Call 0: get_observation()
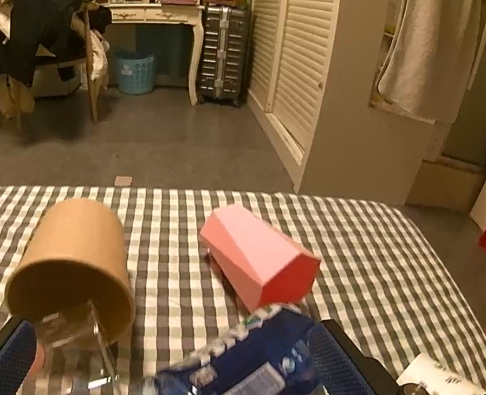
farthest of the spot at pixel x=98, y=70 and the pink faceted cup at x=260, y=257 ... spot at pixel x=98, y=70
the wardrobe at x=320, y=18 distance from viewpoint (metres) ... 1.31
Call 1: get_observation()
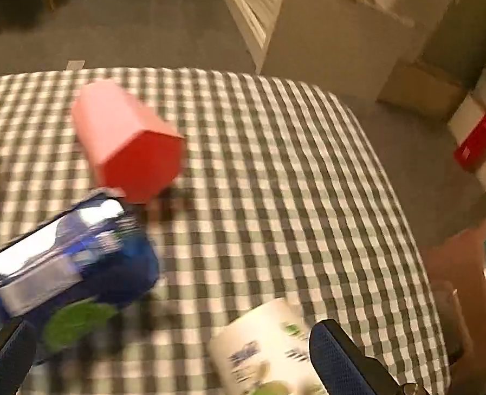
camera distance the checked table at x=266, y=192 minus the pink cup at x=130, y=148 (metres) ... 0.09
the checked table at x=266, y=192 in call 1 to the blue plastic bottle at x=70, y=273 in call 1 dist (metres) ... 0.18
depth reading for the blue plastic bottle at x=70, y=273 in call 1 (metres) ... 0.14
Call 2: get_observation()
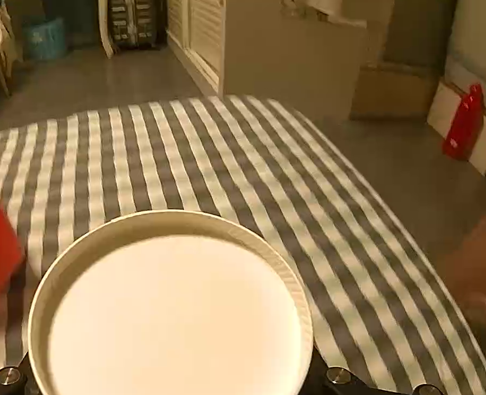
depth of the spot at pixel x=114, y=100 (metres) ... 1.43
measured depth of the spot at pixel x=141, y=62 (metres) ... 1.86
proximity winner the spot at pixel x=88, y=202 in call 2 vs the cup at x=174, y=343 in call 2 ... cup at x=174, y=343 in call 2
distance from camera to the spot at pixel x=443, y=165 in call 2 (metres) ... 1.35
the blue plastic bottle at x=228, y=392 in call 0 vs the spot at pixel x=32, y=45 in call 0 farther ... spot at pixel x=32, y=45 in call 0
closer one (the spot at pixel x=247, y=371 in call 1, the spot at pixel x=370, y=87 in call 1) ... spot at pixel x=247, y=371 in call 1
